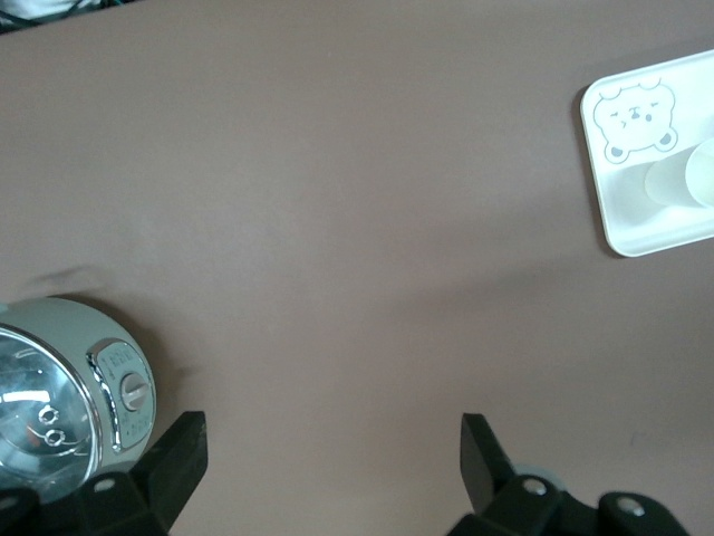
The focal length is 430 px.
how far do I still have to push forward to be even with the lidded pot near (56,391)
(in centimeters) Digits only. 29.7
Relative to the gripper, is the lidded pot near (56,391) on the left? Yes.
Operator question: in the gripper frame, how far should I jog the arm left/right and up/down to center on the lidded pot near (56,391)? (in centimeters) left by 32.3 / down by 9.4
